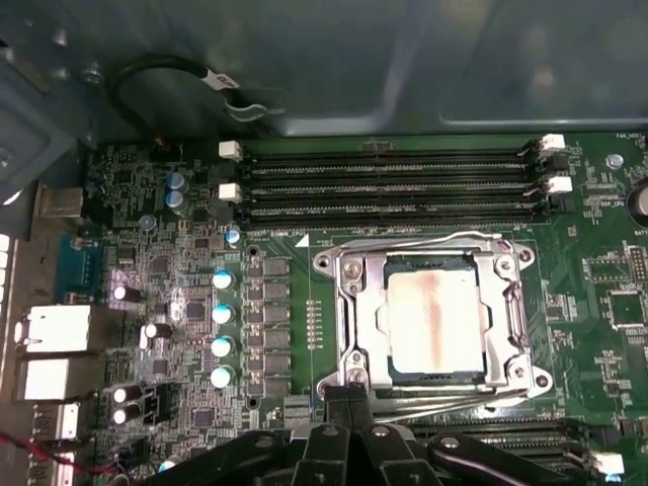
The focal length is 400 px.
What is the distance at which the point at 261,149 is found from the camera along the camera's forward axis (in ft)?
0.638

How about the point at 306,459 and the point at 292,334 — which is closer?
the point at 306,459

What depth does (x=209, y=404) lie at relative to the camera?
171 mm

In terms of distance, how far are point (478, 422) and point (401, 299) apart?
2.41 inches

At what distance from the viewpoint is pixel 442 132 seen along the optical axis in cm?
19.9

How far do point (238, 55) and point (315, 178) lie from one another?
65mm

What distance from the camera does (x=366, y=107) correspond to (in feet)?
0.599

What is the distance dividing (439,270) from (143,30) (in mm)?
145

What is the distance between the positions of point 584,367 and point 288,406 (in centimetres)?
13.3

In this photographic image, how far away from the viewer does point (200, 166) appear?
0.193 meters

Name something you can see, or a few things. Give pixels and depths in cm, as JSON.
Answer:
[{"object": "lowered cpu cover", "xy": [370, 314], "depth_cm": 17.5}]

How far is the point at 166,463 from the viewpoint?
0.529ft

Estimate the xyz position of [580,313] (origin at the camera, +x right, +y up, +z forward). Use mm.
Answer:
(118, -30, 182)

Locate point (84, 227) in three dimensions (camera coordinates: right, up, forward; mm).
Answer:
(-106, 9, 178)

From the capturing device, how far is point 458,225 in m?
0.188

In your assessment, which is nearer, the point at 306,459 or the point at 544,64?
the point at 306,459

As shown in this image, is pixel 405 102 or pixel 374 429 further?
pixel 405 102

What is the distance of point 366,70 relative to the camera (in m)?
0.155
